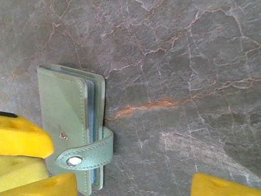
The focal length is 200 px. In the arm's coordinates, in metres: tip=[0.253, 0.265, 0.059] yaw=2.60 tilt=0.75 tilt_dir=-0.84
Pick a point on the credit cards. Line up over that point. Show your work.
Credit cards: pixel (90, 124)
Going straight down, the gripper lands at: (180, 151)
Gap right in the picture ≈ -0.067 m
Gap up in the picture ≈ 0.006 m
Picture right, in the arm's axes = (cos(yaw), sin(yaw)) = (cos(2.60), sin(2.60)) = (-0.857, 0.516)
Picture up, in the arm's axes = (-sin(yaw), cos(yaw)) = (-0.516, -0.857)
Move = gap right × picture right + gap up × picture up = -0.067 × (-0.857, 0.516) + 0.006 × (-0.516, -0.857) = (0.054, -0.040) m
Goal = tip + move = (0.253, 0.265) + (0.054, -0.040) = (0.307, 0.225) m
Length of the move = √(0.054² + (-0.040)²) = 0.067 m
Lined up before the move (within 0.02 m)? 0.067 ≥ 0.02, so no
